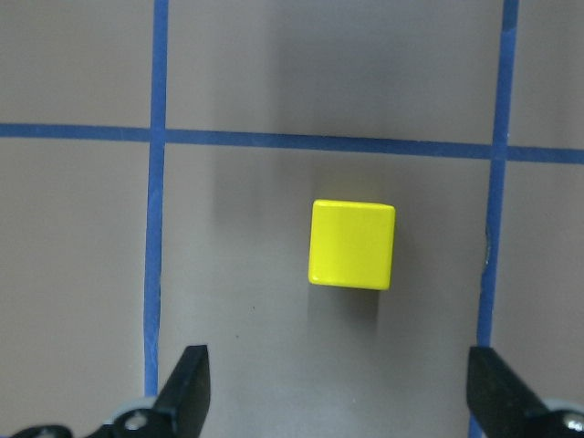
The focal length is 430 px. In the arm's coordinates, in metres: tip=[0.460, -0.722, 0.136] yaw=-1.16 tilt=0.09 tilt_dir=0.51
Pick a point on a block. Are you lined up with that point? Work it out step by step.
Block: pixel (351, 233)
Spot straight below the gripper: (324, 263)
Error right in the image ≈ 0.017 m
Error up in the image ≈ 0.019 m
Image right, in the arm's axes = (cos(yaw), sin(yaw)) = (cos(-1.16), sin(-1.16)) = (0.399, -0.917)
Image up, in the arm's axes = (-sin(yaw), cos(yaw)) = (0.917, 0.399)
Move = error right * image right + error up * image up = 0.017 * (0.399, -0.917) + 0.019 * (0.917, 0.399) = (0.024, -0.008) m
Target = tip + move = (0.460, -0.722) + (0.024, -0.008) = (0.484, -0.730) m
Length of the move = sqrt(0.024^2 + (-0.008)^2) = 0.025 m
Lined up (within 0.02 m)? 0.025 >= 0.02, so no
